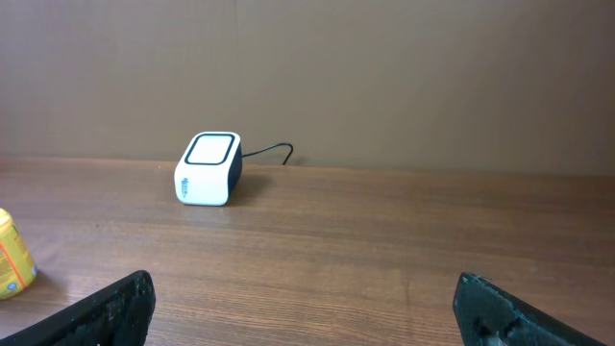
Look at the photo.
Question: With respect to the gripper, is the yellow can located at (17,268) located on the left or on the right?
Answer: left

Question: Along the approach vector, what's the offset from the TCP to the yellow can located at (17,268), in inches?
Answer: 7.5

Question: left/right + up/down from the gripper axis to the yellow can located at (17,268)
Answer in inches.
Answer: 12.4 to the left, 6.5 down

